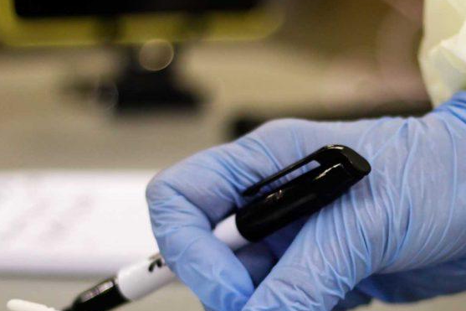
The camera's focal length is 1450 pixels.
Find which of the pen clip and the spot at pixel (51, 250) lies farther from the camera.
The spot at pixel (51, 250), it's more distant.

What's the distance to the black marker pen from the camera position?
57.1 centimetres.

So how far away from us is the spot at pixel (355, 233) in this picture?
Approximately 55.9 centimetres.

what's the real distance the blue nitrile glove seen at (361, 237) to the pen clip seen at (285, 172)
Roughly 3.9 centimetres in a straight line.

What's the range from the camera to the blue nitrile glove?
About 56.0 centimetres from the camera.

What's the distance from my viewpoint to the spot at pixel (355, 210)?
The camera is 56.1 centimetres from the spot at pixel (355, 210).

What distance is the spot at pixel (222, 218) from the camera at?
The depth is 59.7 centimetres.

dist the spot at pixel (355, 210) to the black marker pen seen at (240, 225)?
It's about 4.7 centimetres.

